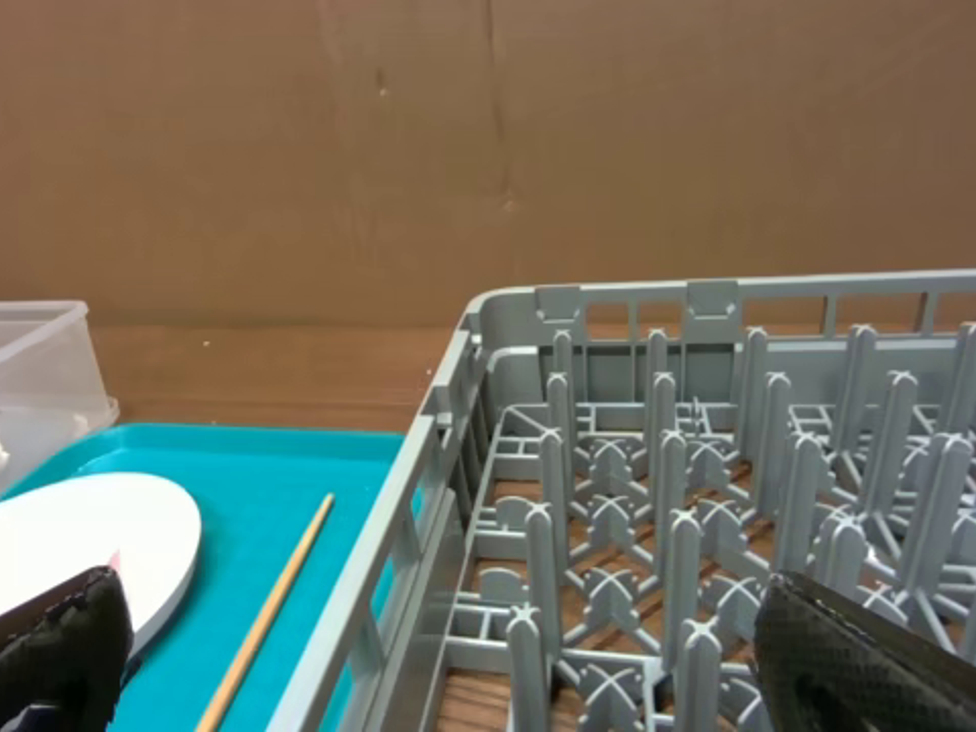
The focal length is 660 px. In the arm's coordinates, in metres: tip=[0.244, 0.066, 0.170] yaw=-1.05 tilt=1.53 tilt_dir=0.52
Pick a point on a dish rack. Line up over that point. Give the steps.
Dish rack: pixel (881, 499)
Where the gripper would land: below the image
Gap right in the image ≈ 0.200 m
Gap up in the image ≈ 0.191 m
Image right, in the arm's axes = (cos(yaw), sin(yaw)) = (cos(-1.05), sin(-1.05)) = (0.498, -0.867)
Image up, in the arm's axes = (-sin(yaw), cos(yaw)) = (0.867, 0.498)
Move = gap right * image right + gap up * image up = 0.200 * (0.498, -0.867) + 0.191 * (0.867, 0.498) = (0.265, -0.078) m
Target = tip + move = (0.244, 0.066) + (0.265, -0.078) = (0.509, -0.012) m
Distance to move = sqrt(0.265^2 + (-0.078)^2) = 0.276 m
Lined up already (within 0.02 m)? 0.276 >= 0.02, so no
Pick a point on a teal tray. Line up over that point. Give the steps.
Teal tray: pixel (257, 476)
Where the gripper would land: below the image
Gap right in the image ≈ -0.148 m
Gap up in the image ≈ 0.299 m
Image right, in the arm's axes = (cos(yaw), sin(yaw)) = (cos(-1.05), sin(-1.05)) = (0.498, -0.867)
Image up, in the arm's axes = (-sin(yaw), cos(yaw)) = (0.867, 0.498)
Move = gap right * image right + gap up * image up = -0.148 * (0.498, -0.867) + 0.299 * (0.867, 0.498) = (0.186, 0.277) m
Target = tip + move = (0.244, 0.066) + (0.186, 0.277) = (0.430, 0.343) m
Distance to move = sqrt(0.186^2 + 0.277^2) = 0.334 m
Lined up already (within 0.02 m)? 0.334 >= 0.02, so no
